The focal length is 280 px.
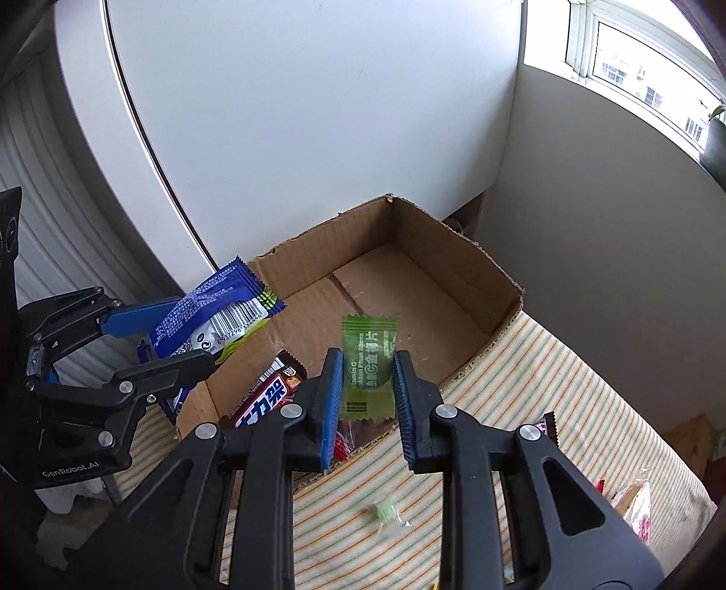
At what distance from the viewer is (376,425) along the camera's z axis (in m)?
0.178

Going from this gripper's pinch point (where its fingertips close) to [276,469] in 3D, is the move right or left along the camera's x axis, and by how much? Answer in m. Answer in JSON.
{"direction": "left", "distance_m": 0.022}

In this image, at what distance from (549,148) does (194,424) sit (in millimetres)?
694

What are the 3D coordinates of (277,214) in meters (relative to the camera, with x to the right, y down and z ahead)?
(-0.088, -0.074, 0.270)

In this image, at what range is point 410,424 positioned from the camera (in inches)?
2.98

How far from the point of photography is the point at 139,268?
0.292 m

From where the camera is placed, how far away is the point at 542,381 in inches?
7.76

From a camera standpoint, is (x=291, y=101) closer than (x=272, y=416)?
No

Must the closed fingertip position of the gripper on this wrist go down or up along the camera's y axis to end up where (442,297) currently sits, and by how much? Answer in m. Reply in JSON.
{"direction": "up", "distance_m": 0.027}

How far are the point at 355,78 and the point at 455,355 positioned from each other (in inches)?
10.92

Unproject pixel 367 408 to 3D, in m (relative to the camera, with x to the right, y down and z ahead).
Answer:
(0.001, 0.055, 0.119)

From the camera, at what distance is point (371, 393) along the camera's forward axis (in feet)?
0.382

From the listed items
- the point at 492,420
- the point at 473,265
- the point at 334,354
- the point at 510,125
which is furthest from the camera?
the point at 510,125

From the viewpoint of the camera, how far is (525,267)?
0.665m

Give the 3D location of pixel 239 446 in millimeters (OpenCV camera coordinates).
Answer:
(-35, 45, 64)

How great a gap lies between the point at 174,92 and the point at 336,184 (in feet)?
0.662

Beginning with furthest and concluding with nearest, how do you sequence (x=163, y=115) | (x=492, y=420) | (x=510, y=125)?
(x=510, y=125)
(x=492, y=420)
(x=163, y=115)

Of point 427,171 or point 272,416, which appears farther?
point 427,171

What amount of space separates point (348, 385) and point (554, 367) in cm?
20.2

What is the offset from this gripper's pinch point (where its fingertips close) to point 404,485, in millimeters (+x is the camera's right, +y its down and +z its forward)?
(29, 108, 35)

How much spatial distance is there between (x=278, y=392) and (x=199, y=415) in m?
0.070

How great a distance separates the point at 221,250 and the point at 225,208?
1.70 inches

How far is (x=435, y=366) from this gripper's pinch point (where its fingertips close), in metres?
0.107

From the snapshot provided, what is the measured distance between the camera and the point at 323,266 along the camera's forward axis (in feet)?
0.888

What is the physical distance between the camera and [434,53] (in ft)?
0.822

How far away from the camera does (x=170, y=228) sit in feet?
0.615
